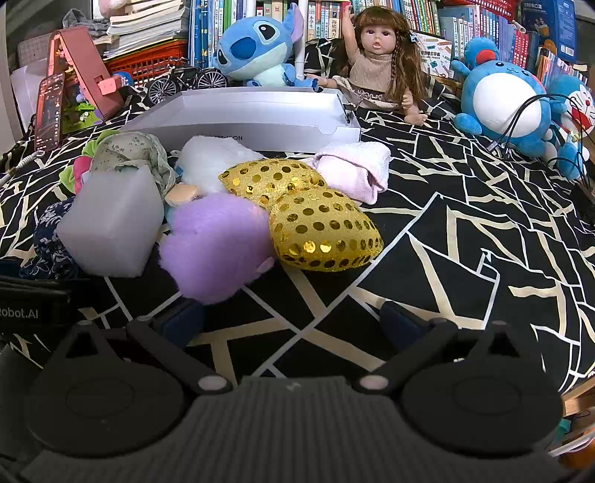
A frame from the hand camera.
Tell me the depth offset from pixel [355, 213] to pixel [365, 169]. (in centimetres) Leave out the unit. 5.2
Tell me the depth offset from pixel [147, 124] to pixel [389, 92]. (in centimetres) Leave out the unit. 10.5
Tell me the depth offset from pixel [134, 224] to pixel [520, 139]. (in centimetres) Leave out the unit. 22.1
Tell me how far into the scene the purple plush at pixel [219, 245] sits, measured from the camera. (in centimetres) Leave out the unit. 14.8
distance the purple plush at pixel [219, 245] and pixel [438, 286]
(in centimetres) Leave out the unit. 14.2
If I'm looking through this camera, how far away is pixel [438, 286]? (in centimetres) Leave out the unit. 16.8
